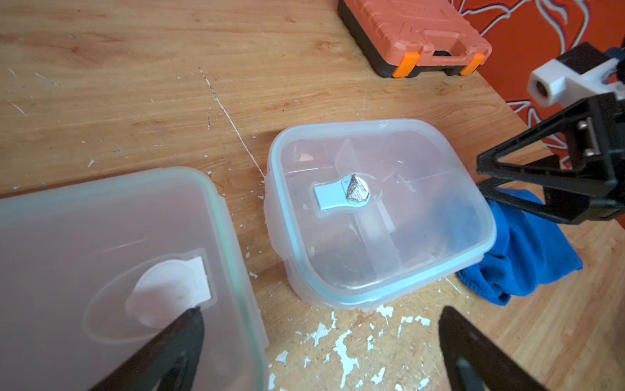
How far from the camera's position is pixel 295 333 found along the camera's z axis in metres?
0.191

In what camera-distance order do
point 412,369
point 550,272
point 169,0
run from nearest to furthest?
point 412,369 → point 550,272 → point 169,0

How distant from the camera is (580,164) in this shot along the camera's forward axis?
7.11 inches

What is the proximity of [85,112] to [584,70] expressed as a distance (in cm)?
47.7

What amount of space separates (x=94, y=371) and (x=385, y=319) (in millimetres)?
212

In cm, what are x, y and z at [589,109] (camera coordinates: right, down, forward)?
(22.7, -6.6, 18.4)

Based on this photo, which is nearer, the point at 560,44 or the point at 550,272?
the point at 550,272

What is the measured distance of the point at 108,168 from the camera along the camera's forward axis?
0.208 meters

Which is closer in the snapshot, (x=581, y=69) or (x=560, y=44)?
(x=581, y=69)

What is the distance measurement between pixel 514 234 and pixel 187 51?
1.452ft

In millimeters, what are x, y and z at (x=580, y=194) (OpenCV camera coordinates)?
(225, -1, 191)

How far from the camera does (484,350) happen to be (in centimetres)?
7.0

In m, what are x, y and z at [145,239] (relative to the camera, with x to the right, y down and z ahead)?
(-0.133, 0.032, 0.192)

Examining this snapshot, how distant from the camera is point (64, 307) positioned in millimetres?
162

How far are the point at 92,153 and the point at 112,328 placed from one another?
0.140 meters

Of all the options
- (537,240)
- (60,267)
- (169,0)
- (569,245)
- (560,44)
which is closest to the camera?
(60,267)

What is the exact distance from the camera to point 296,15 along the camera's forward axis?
0.402 meters

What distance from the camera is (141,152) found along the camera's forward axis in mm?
222

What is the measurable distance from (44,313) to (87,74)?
0.214m

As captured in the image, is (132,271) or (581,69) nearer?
(132,271)

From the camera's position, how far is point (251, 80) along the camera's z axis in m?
0.303

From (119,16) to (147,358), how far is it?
385 mm

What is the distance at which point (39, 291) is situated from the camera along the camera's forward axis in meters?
0.163
